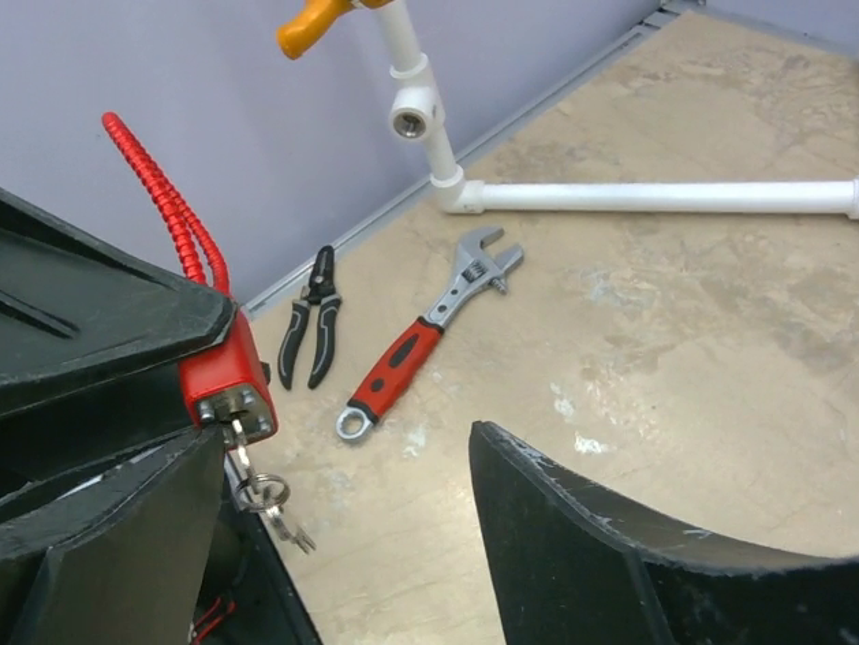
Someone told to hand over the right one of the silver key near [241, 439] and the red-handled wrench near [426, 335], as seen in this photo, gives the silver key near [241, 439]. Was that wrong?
yes
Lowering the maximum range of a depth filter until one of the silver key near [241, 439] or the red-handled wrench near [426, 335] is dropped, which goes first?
the red-handled wrench
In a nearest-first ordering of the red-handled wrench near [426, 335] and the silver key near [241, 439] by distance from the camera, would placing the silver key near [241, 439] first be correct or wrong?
correct
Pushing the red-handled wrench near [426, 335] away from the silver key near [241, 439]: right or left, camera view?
right
